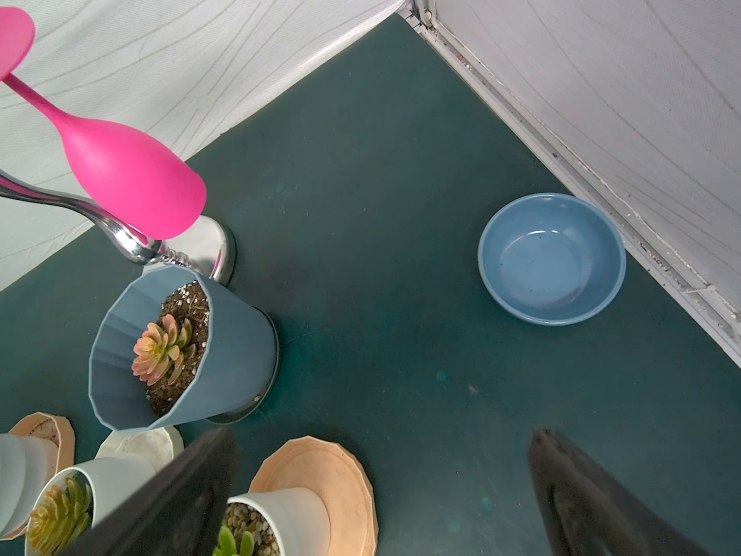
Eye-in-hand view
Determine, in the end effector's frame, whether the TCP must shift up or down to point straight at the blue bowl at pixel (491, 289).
down
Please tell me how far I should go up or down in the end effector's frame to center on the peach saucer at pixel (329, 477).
21.7cm down
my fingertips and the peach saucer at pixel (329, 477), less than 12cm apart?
no
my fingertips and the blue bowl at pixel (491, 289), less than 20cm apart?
no
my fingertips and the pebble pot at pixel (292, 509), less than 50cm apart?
yes
